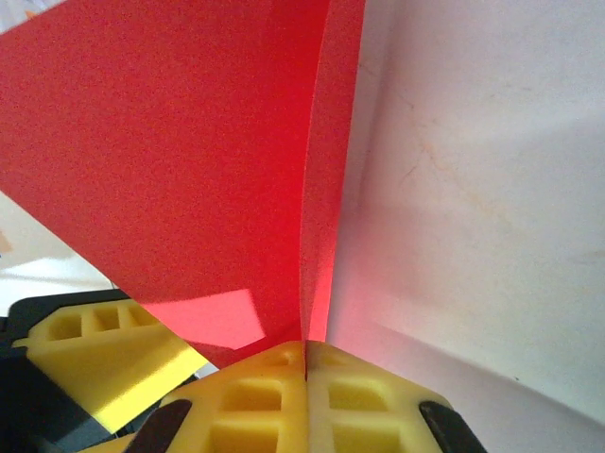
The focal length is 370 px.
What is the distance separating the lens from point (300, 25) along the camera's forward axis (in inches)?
3.53

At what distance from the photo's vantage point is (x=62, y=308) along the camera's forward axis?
12.8 centimetres

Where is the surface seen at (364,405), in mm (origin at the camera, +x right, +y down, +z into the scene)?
(13, 36, 73)

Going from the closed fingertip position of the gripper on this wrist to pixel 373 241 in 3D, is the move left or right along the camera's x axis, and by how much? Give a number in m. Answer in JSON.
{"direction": "right", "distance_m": 0.019}

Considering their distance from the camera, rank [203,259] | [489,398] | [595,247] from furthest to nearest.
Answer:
[203,259]
[489,398]
[595,247]

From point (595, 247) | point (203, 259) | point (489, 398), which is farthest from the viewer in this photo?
point (203, 259)

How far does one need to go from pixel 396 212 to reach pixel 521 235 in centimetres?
3.0

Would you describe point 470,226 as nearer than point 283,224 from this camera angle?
Yes

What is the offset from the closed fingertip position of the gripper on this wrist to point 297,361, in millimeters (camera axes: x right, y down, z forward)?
(-2, -5, -15)

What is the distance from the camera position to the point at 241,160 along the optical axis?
0.104m

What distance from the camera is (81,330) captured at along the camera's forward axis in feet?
0.427

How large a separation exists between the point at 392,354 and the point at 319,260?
0.131 ft

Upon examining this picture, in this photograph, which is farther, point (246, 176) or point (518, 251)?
point (246, 176)

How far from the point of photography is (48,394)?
0.121 meters

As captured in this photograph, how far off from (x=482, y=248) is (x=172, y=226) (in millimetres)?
82

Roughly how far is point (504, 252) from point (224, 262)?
7.5cm

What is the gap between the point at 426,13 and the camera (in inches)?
2.76

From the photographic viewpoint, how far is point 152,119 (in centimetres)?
10.4

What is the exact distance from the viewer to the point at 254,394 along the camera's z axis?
0.073m

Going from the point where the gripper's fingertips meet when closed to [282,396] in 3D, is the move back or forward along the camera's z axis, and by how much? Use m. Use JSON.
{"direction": "back", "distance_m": 0.028}

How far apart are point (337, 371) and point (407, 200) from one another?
43mm

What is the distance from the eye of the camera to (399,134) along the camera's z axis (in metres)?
0.085

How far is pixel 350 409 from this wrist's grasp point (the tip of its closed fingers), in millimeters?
22

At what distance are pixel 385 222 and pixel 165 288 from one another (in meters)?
0.068

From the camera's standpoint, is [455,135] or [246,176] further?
[246,176]

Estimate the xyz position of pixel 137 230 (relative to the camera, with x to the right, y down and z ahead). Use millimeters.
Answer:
(-48, 1, 109)

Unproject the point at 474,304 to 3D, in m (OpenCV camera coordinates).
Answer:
(0.040, 0.018, 0.085)
